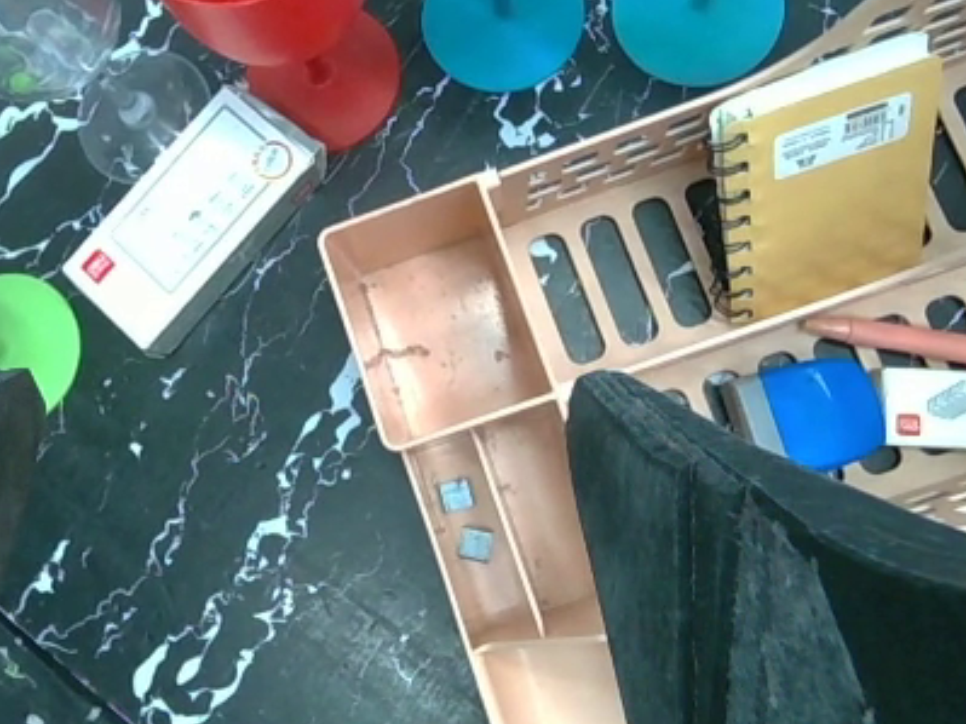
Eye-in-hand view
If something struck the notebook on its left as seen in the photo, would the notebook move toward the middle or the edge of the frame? The edge
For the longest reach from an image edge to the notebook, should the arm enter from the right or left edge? Left
